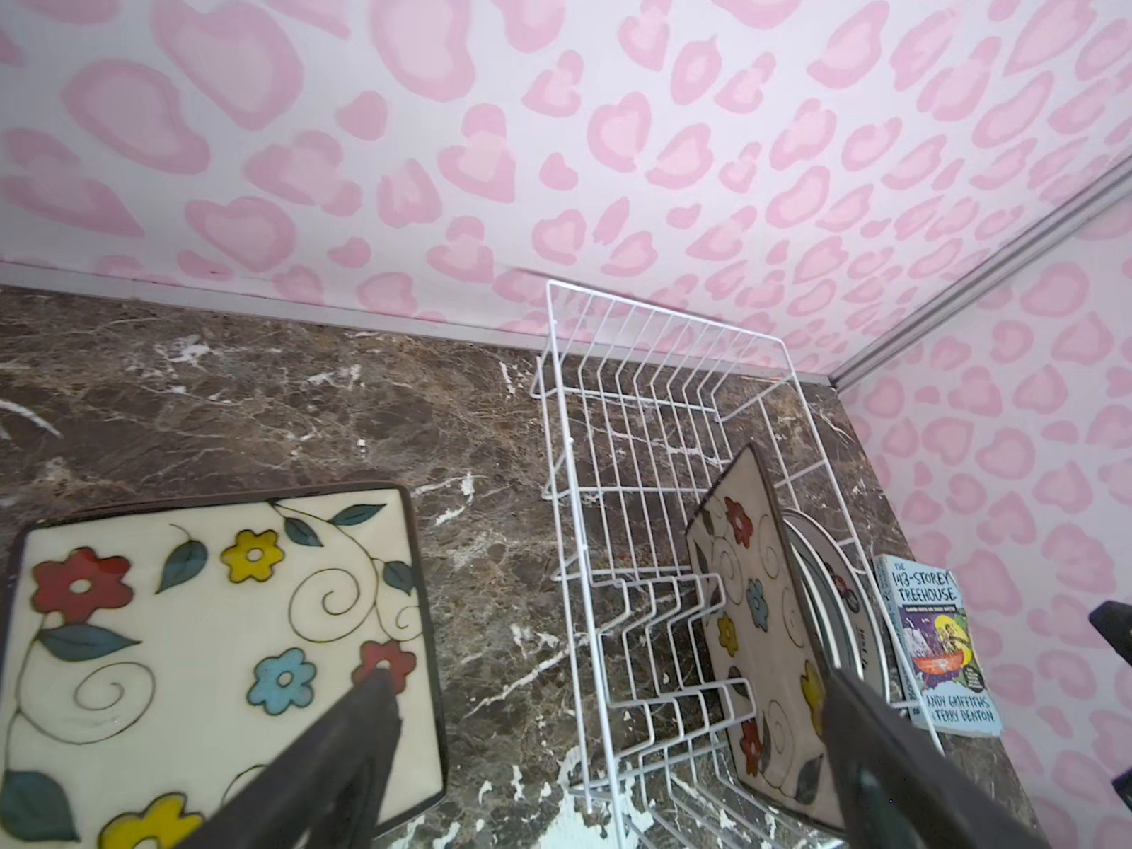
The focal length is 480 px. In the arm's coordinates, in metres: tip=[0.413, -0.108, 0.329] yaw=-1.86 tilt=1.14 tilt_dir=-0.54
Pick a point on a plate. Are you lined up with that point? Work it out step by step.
Plate: at (824, 546)
Where the gripper would land if lowered straight down: (380, 759)
Gap right in the image ≈ 0.279 m
Gap up in the image ≈ 0.128 m
Image right, in the arm's axes = (cos(yaw), sin(yaw)) = (cos(-1.86), sin(-1.86)) = (-0.285, -0.958)
Image up, in the arm's axes = (-sin(yaw), cos(yaw)) = (0.958, -0.285)
Move = gap right · image right + gap up · image up = 0.279 · (-0.285, -0.958) + 0.128 · (0.958, -0.285) = (0.043, -0.304) m
Goal = tip + move = (0.413, -0.108) + (0.043, -0.304) = (0.456, -0.412) m
Distance to move = √(0.043² + (-0.304)²) = 0.307 m
Lined up (within 0.02 m)? 0.307 ≥ 0.02, so no
